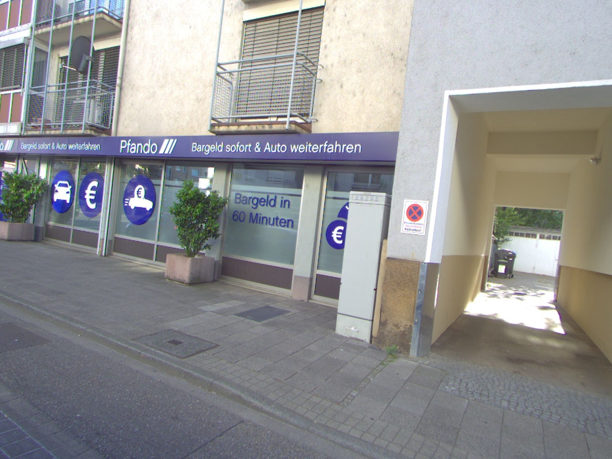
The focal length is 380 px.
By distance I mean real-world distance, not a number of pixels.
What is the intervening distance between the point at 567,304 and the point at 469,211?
18.5 ft

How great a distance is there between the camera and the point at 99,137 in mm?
9550

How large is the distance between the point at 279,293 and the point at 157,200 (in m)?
4.05

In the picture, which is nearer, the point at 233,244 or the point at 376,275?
the point at 376,275

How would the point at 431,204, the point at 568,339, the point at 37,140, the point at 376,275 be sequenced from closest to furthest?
the point at 431,204 → the point at 376,275 → the point at 568,339 → the point at 37,140

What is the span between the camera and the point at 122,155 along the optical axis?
892cm

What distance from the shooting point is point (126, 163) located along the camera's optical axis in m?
9.70

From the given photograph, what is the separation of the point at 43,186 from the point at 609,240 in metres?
13.5

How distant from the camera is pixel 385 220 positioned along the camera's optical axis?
4.93 m

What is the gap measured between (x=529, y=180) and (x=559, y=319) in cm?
588

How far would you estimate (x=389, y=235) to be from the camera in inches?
198

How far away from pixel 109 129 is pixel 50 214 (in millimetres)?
3927

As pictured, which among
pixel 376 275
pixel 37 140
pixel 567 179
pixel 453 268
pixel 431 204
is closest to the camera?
pixel 431 204

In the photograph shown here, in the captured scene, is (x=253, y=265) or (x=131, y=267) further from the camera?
(x=131, y=267)

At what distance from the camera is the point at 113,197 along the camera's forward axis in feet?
32.1

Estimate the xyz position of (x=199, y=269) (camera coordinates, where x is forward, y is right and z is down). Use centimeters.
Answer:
(732, -206, 75)

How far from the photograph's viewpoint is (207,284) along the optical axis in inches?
299

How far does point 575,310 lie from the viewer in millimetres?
8986

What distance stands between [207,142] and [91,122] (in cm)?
416

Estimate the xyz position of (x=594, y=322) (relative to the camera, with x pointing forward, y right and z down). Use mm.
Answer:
(6804, 5338, 1654)

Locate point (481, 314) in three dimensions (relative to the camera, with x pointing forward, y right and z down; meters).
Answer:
(8.03, 3.81, 1.78)

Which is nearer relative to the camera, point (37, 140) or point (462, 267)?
point (462, 267)

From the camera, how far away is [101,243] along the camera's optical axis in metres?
9.76
